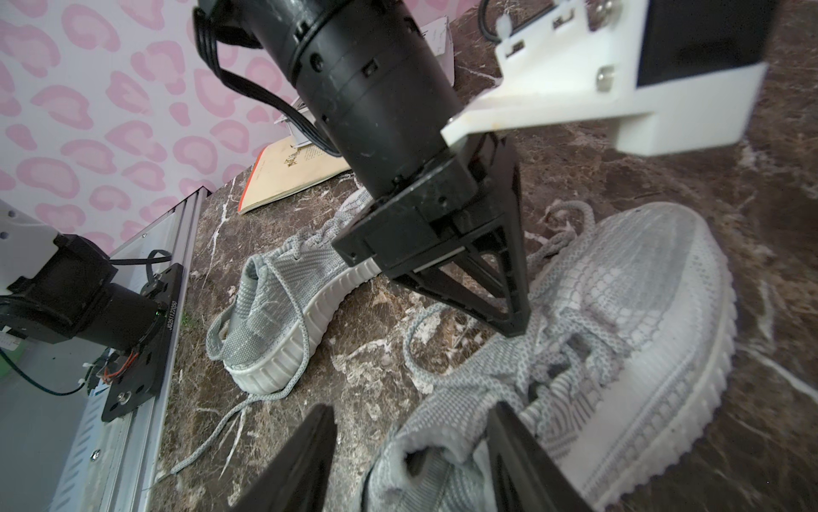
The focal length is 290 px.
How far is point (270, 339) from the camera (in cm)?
22.6
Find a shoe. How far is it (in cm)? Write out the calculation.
Location: (296, 281)
Edge pixels: (258, 254), (333, 312)
Size in the image = sqrt((333 - 258)^2 + (312 - 254)^2) = 95 px
Actual size: about 7.8 cm
Depth = focal length * actual size / size in the image = 290 * 7.8 / 95 = 23.8 cm
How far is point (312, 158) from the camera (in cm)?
44.0
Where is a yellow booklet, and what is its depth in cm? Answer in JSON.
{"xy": [288, 169], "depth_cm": 45.2}
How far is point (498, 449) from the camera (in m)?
0.086
